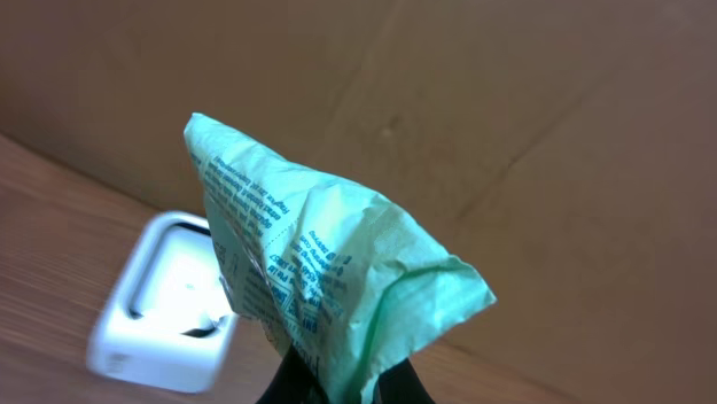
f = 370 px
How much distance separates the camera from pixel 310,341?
The depth is 3.1 in.
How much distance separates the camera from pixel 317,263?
The depth is 3.2 in.
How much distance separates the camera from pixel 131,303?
The depth is 10.9 in.
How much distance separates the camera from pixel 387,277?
The depth is 2.9 in.
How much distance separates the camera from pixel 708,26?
The depth is 8.4 in.
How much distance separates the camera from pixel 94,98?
The depth is 13.8 in.
